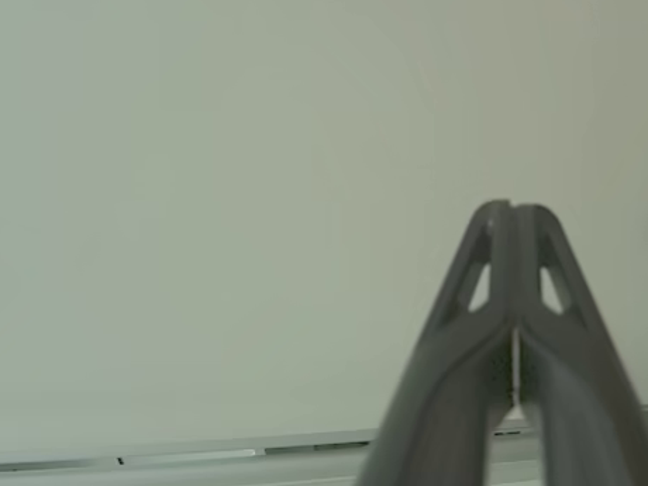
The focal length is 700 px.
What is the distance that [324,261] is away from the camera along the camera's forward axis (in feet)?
2.80

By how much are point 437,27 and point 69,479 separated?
0.74 metres

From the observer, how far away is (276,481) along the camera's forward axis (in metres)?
0.97

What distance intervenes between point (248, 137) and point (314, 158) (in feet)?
0.23

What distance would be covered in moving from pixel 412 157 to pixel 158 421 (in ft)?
1.76

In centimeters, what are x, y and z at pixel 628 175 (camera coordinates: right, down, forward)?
(34.7, -7.4, 74.9)

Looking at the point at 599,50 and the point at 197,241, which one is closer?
the point at 599,50

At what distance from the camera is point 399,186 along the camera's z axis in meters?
0.78

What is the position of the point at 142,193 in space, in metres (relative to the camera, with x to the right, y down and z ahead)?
(-0.190, -0.056, 0.815)

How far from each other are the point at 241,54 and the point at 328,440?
1.881 ft

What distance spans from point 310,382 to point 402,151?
0.37 metres

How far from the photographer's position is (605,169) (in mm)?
748

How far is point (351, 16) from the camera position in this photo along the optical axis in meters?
0.67

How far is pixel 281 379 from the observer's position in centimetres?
97.7

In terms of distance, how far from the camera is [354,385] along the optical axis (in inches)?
38.33

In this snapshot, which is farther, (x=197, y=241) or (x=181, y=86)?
(x=197, y=241)

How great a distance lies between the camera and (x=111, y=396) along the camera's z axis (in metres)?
1.02

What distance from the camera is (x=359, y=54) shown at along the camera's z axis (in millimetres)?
695

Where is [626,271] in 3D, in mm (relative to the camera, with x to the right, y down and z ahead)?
(377, 40, 832)

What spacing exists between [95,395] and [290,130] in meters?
0.49
